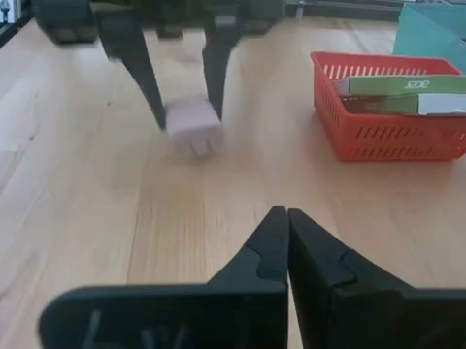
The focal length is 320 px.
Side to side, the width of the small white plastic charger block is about 4.2 centimetres.
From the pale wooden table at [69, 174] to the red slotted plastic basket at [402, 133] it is 26.0 centimetres.
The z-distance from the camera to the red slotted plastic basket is 25.4 centimetres.
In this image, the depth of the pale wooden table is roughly 23.4 centimetres.
